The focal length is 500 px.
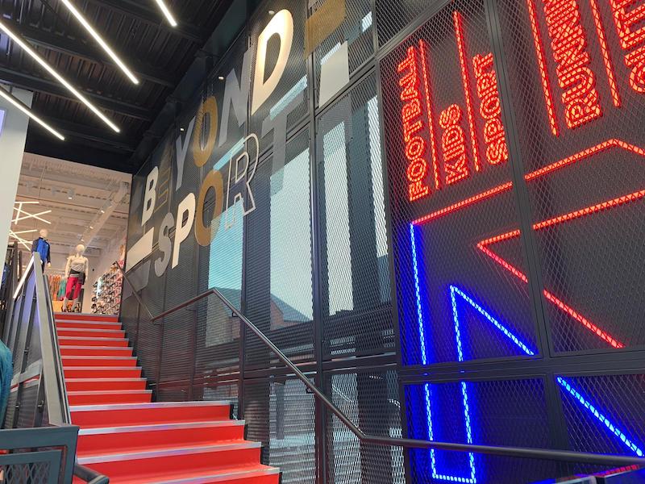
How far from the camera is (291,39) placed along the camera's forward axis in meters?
5.04

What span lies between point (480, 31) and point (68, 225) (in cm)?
1643

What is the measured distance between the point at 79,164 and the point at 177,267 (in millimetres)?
4133

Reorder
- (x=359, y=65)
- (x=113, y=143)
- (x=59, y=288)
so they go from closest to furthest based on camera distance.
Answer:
1. (x=359, y=65)
2. (x=113, y=143)
3. (x=59, y=288)

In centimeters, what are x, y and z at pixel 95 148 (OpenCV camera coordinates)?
(-447, -185, 984)

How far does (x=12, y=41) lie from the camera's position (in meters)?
7.09

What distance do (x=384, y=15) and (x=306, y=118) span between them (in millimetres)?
1136

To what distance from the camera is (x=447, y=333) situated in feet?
9.25

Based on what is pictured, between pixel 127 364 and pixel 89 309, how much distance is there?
12.7 m

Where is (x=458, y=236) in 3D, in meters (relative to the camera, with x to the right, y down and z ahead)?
(0.77, -0.03, 2.85)

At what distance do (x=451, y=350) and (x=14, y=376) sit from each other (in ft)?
11.2

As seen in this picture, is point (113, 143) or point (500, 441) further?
point (113, 143)

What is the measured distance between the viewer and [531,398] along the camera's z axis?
237 centimetres

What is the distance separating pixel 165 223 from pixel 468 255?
19.8ft

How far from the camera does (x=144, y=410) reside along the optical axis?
4395 mm

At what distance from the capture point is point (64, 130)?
8.97 metres

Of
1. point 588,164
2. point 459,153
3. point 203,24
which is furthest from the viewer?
point 203,24

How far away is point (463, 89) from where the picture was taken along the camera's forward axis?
2943 millimetres

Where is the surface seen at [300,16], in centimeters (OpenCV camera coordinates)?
(-22, -224, 496)

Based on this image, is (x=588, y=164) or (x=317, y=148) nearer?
(x=588, y=164)

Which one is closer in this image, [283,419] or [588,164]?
[588,164]

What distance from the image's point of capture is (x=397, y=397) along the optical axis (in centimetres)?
308

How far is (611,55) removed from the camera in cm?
225
